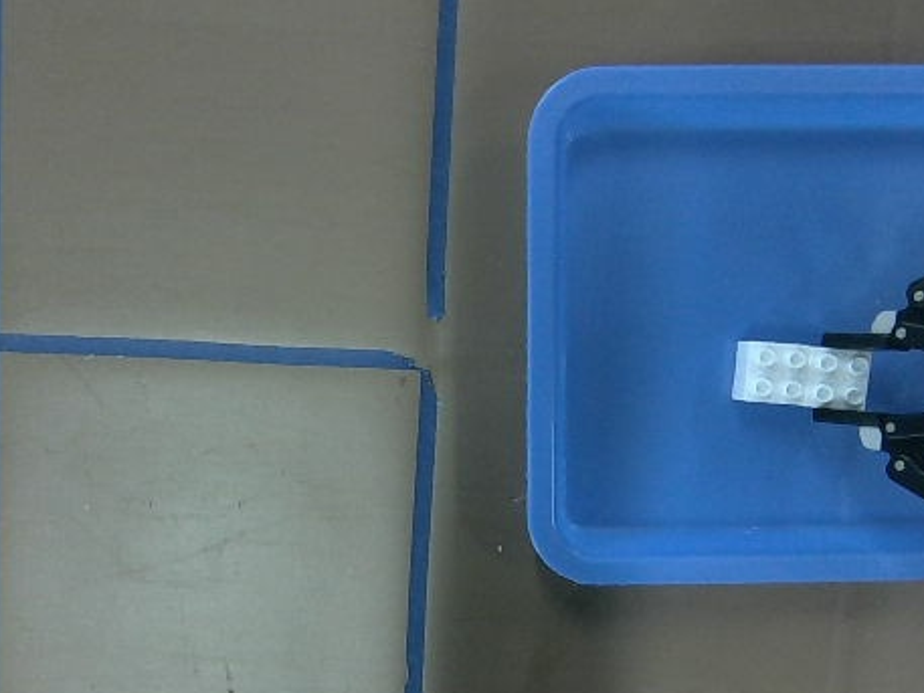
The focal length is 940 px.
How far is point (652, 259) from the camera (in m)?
0.510
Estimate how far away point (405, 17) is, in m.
0.498
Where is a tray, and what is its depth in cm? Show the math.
Position in the image: (720, 205)
Edge pixels: (789, 67), (789, 580)
Size in the image = 580 - 67 = 513 px
Actual size ~ 26.5 cm
Distance = focal length * actual size / size in the image = 940 * 26.5 / 513 = 48.6 cm
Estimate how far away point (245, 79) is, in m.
0.501
